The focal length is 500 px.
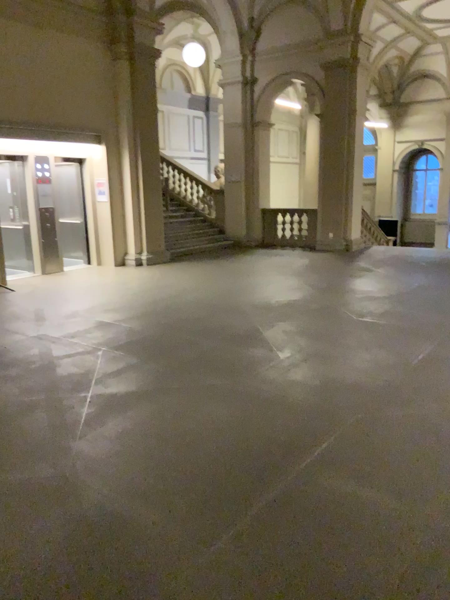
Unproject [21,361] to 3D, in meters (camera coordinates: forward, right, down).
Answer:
(4.57, -1.85, 0.62)

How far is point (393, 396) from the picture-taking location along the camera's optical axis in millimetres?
3717

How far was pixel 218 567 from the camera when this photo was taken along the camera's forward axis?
206 cm

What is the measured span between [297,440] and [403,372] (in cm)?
151

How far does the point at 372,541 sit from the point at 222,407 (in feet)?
5.13

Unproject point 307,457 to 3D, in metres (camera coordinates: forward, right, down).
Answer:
(2.90, 0.48, 0.95)

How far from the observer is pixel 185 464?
2.86 meters

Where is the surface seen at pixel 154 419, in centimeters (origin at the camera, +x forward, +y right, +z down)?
(341, -47, 86)

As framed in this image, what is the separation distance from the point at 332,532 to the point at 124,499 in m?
1.04

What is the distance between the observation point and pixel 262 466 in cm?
282

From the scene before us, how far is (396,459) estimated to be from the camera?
2846 mm

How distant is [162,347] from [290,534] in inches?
114

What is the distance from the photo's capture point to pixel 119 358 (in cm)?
461

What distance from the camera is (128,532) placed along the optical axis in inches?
90.4

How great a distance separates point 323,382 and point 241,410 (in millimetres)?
827

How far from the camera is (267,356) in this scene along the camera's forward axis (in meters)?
4.62

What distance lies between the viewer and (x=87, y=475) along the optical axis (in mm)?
2752

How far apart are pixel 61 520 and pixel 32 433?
983 mm
